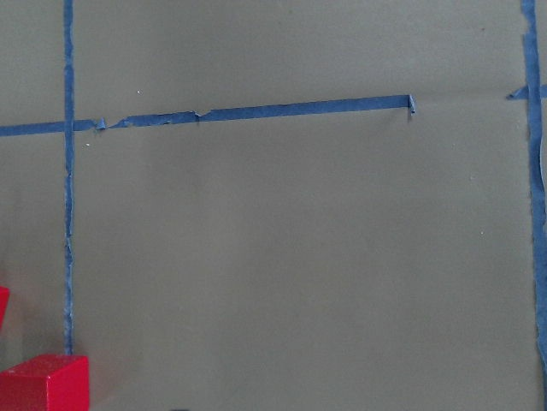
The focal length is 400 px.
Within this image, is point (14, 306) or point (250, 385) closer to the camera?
point (250, 385)

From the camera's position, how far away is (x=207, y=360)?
0.339 metres

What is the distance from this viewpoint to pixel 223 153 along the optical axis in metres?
0.344

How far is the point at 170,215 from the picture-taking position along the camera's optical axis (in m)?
0.350

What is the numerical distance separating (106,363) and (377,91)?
33.4cm

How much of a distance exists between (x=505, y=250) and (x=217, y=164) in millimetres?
240

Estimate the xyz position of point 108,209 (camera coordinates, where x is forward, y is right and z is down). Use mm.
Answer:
(361, -152, 5)

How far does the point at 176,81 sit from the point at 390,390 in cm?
31.6

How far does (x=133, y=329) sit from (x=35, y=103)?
0.769ft

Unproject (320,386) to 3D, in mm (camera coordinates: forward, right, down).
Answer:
(322, 37, 148)

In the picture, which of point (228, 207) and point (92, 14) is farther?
point (92, 14)

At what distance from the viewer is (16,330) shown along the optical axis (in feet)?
1.223

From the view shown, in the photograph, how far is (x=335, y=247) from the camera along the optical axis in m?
0.324

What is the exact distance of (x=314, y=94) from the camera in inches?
13.05

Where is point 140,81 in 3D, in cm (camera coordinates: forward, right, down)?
(36.0, -12.2, -11.2)

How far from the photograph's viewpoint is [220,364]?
33.7cm

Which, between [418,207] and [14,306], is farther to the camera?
[14,306]

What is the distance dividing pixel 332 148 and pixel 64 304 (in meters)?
0.282

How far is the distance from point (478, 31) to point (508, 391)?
0.278 m

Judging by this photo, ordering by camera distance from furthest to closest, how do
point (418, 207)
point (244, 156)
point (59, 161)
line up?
point (59, 161), point (244, 156), point (418, 207)

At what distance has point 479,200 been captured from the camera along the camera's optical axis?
0.306 meters

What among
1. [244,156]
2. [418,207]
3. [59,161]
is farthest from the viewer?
[59,161]

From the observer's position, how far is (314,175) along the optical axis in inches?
12.95
